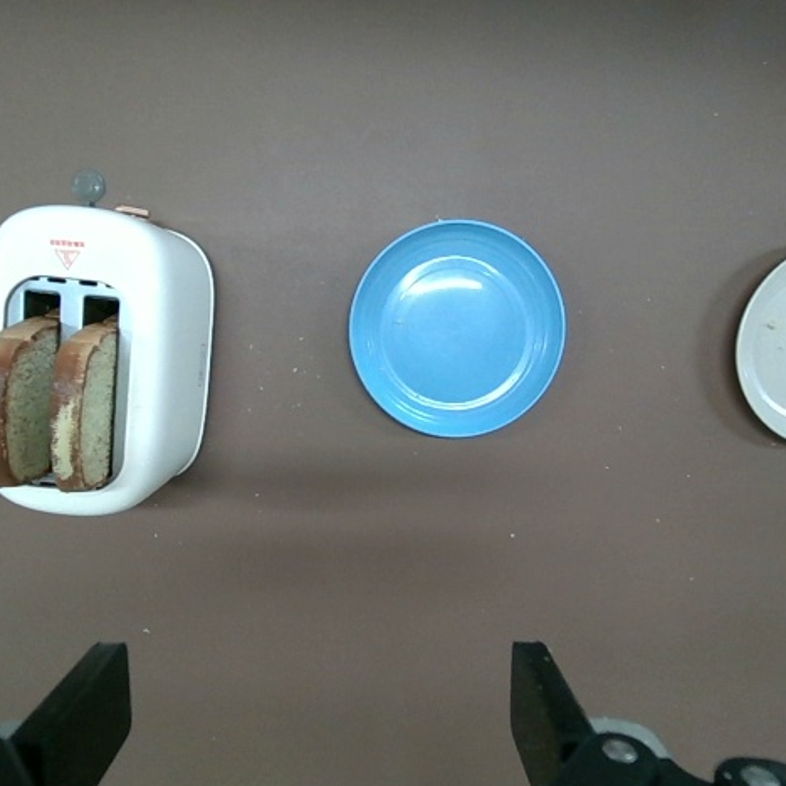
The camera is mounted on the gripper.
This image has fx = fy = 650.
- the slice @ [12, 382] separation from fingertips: 32 centimeters
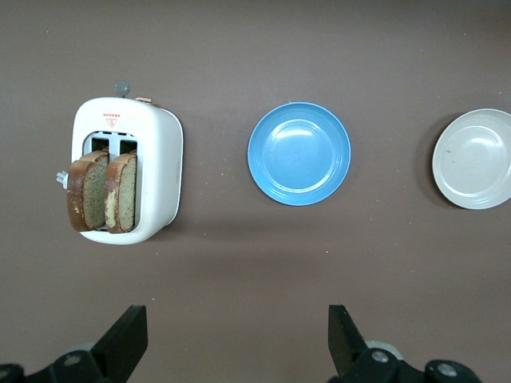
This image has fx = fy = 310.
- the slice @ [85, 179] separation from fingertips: 32 centimeters
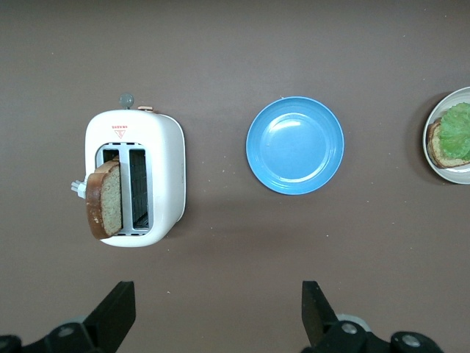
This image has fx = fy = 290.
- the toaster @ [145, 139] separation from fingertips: 33 centimeters
